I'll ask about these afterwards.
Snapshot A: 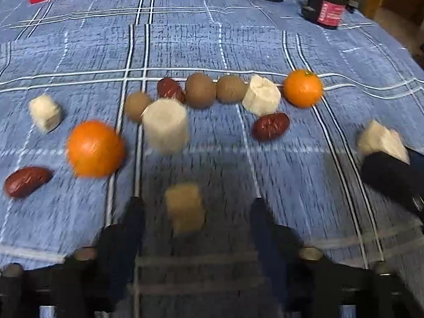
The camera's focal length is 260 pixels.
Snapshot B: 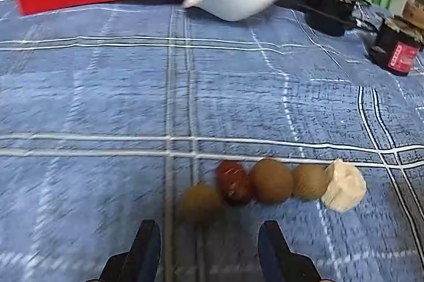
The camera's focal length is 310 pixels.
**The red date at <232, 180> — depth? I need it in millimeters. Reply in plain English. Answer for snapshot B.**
Seen from the camera, the red date at <232, 180> lies at a depth of 162 mm.

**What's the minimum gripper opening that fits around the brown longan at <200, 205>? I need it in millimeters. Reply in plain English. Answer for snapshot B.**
Measured across, the brown longan at <200, 205> comes to 22 mm.

